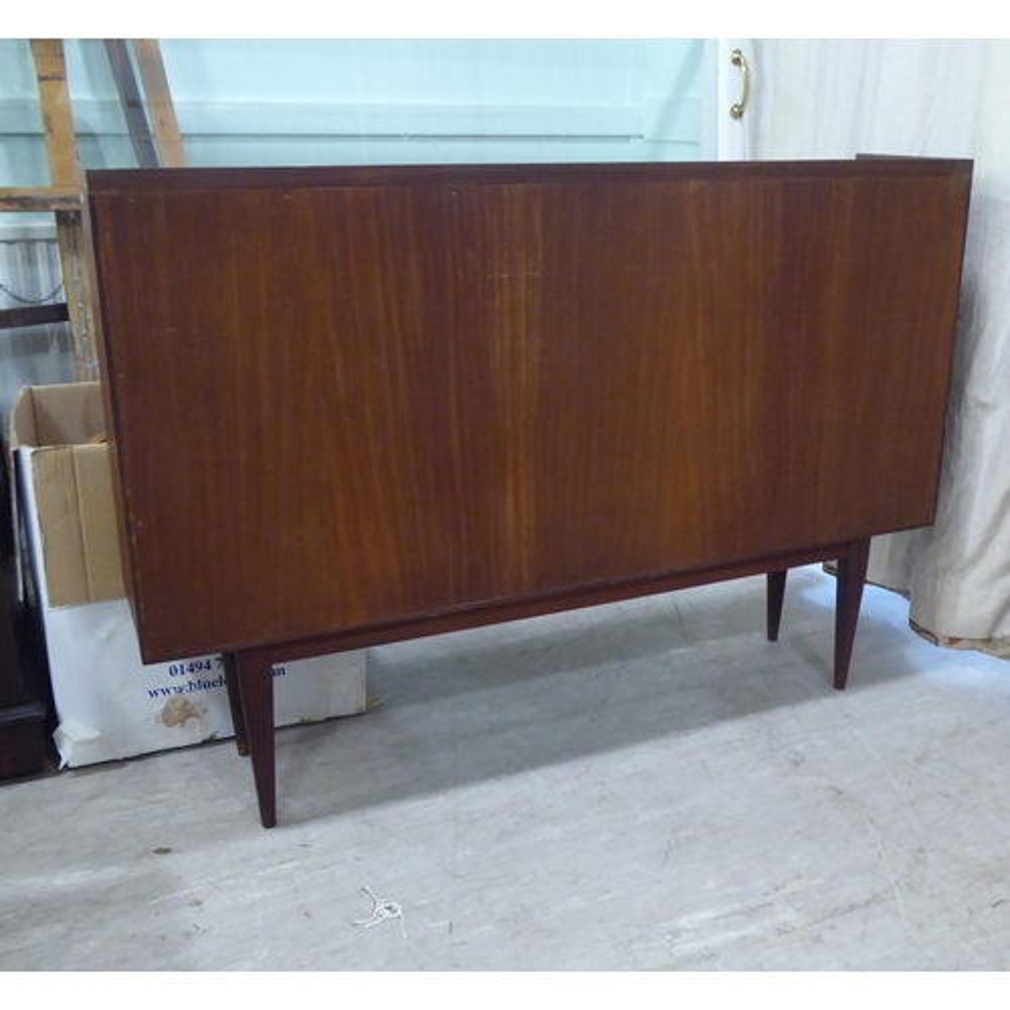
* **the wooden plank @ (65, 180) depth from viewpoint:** 9.0 ft
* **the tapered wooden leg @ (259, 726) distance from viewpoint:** 7.2 ft
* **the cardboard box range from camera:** 7.6 ft
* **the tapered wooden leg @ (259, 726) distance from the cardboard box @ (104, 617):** 1.0 ft
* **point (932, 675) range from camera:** 8.6 ft
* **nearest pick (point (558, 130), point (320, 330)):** point (320, 330)
